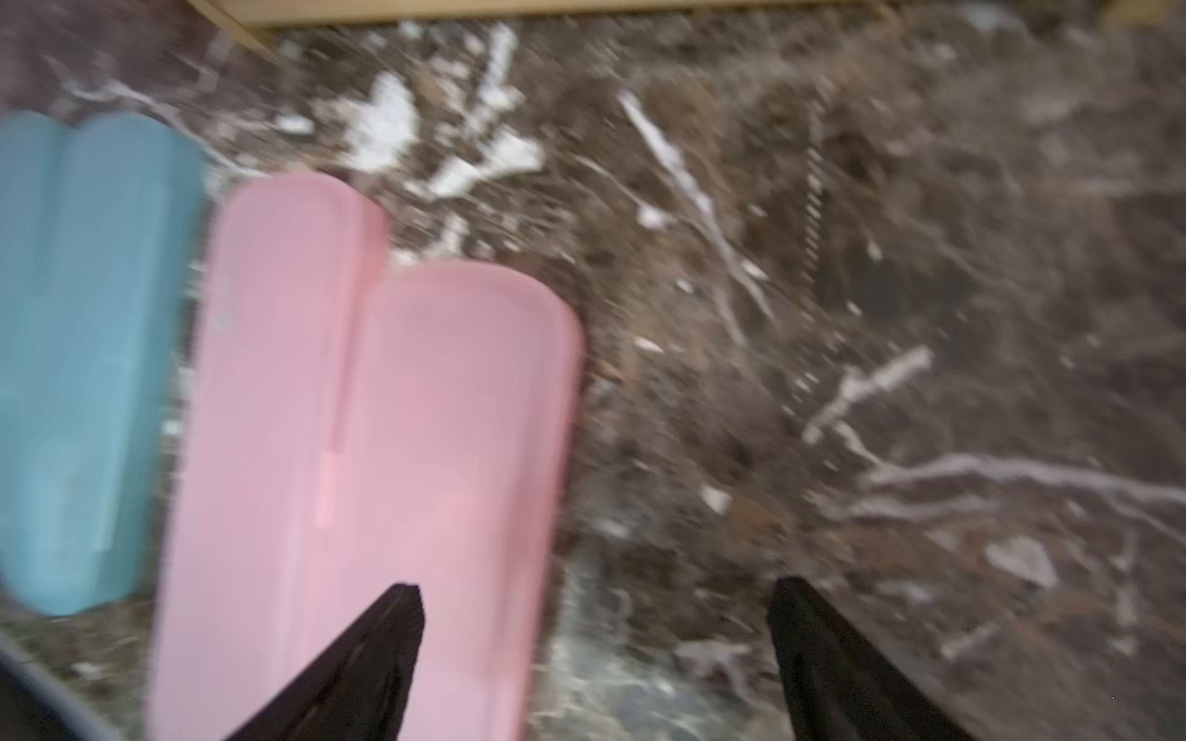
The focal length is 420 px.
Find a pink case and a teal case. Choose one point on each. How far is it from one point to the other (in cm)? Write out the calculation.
Pink case: pixel (385, 397), depth ~ 13.6 cm
Teal case: pixel (100, 266), depth ~ 19.6 cm
Gap in the image plane ~ 17.2 cm
Depth gap = 19.6 - 13.6 = 6.0 cm
Straight-line distance = sqrt(gap in the image plane**2 + depth gap**2) = sqrt(17.2**2 + 6.0**2) = 18.2 cm
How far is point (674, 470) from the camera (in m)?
0.128
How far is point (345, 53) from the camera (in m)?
0.181
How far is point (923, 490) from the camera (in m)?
0.109
